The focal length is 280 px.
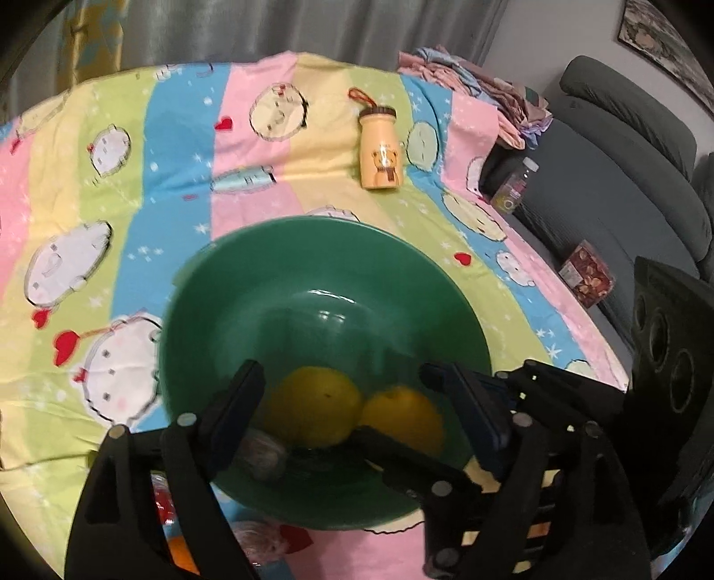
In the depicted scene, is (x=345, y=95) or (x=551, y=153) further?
(x=551, y=153)

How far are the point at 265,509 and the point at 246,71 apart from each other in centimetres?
51.0

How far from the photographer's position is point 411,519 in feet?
0.474

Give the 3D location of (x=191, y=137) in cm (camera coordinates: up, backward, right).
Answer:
(22.7, -29.8, -24.5)

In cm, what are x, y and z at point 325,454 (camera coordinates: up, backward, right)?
(-11.0, -16.1, -2.3)

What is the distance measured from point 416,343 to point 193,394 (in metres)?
0.181

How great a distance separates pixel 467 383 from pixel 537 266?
49.1 cm

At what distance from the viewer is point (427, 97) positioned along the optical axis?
1.502 ft

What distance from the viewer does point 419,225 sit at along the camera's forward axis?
0.394 metres

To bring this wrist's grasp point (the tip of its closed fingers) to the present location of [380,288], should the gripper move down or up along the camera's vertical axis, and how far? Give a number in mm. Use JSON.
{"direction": "up", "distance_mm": 37}

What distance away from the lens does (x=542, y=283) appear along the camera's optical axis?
1.373 feet

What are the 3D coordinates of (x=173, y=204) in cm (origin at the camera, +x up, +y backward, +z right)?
(12.5, -30.9, -26.2)

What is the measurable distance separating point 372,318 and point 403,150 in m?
0.375

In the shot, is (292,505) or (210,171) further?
(210,171)

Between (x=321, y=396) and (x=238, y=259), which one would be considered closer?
(x=321, y=396)

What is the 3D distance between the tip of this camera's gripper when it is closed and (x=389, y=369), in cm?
10.6

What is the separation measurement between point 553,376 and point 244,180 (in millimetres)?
458

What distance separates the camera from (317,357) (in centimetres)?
22.1

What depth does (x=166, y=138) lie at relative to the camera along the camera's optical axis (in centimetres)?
27.9

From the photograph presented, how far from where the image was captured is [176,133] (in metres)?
0.283

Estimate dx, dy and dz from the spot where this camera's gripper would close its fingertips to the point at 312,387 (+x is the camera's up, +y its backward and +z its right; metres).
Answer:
(-0.022, -0.022, -0.027)

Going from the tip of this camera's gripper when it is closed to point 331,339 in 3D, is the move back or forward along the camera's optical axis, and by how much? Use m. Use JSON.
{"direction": "forward", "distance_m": 0.103}

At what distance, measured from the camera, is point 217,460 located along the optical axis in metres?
0.063

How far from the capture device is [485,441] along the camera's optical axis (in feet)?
0.224

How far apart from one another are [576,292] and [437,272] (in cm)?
49.6

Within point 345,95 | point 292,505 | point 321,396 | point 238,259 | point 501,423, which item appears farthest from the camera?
point 345,95

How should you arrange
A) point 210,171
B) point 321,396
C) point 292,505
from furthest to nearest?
point 210,171 → point 321,396 → point 292,505
